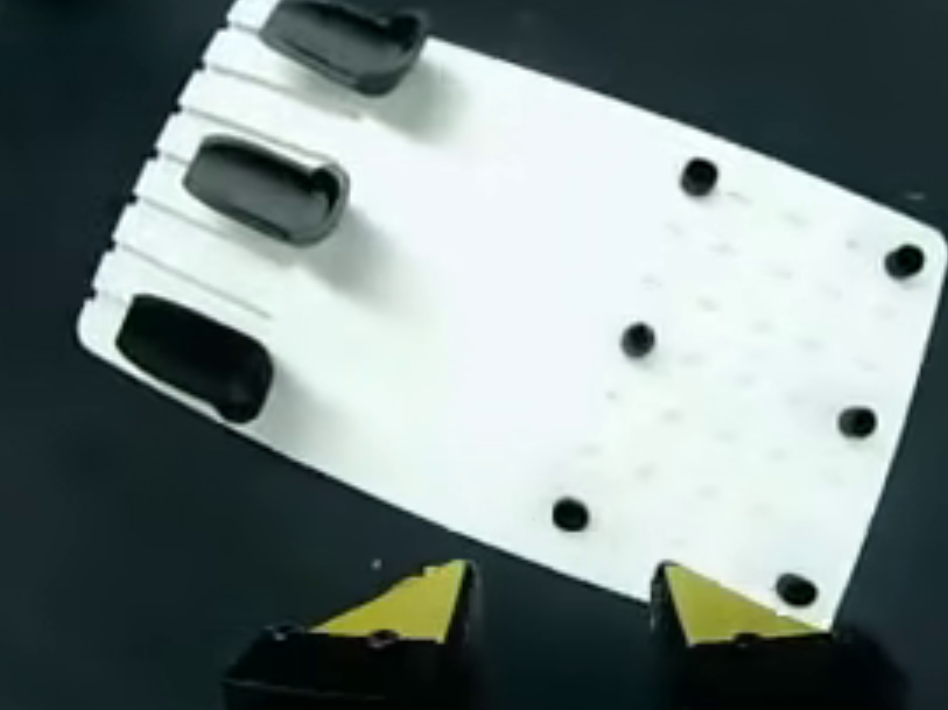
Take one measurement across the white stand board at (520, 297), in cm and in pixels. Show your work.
Physical size ≈ 15.8 cm
Opposite edges: (437, 521), (596, 96)
Apparent size = √((596 − 437)² + (521 − 96)²) = 454 px
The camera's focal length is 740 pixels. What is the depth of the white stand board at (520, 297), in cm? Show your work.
Depth = focal length × physical size ÷ apparent size = 740 × 15.8 ÷ 454 = 25.8 cm
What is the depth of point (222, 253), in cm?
24.7
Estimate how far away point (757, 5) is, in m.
0.278
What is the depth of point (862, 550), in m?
0.237
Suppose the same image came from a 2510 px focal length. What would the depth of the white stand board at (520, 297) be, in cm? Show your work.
Depth = focal length × physical size ÷ apparent size = 2510 × 15.8 ÷ 454 = 87.4 cm
